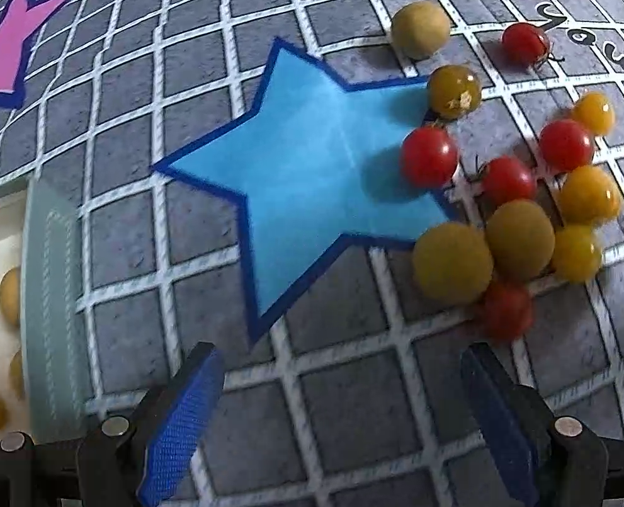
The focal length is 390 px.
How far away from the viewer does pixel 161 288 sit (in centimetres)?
13.9

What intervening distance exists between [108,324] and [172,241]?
0.043 metres

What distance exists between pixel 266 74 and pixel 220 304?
104 millimetres

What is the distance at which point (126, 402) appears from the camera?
12.8cm

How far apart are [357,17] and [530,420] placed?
186 millimetres

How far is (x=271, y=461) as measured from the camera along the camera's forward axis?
11.7 cm

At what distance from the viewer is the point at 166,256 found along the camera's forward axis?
0.143 meters

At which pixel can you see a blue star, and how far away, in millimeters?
(313, 168), 146 millimeters

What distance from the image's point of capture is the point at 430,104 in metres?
0.143

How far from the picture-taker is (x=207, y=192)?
149mm

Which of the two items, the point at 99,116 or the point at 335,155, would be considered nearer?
the point at 335,155

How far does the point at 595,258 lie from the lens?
107 mm

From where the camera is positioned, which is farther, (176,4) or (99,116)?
(176,4)

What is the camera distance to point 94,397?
0.425 ft

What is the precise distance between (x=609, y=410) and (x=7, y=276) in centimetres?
24.3

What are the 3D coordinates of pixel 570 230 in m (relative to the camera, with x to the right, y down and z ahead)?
(0.090, -0.007, 0.113)

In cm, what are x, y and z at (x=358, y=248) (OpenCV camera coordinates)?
(1.6, -0.2, 13.5)

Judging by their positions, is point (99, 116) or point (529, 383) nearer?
point (529, 383)
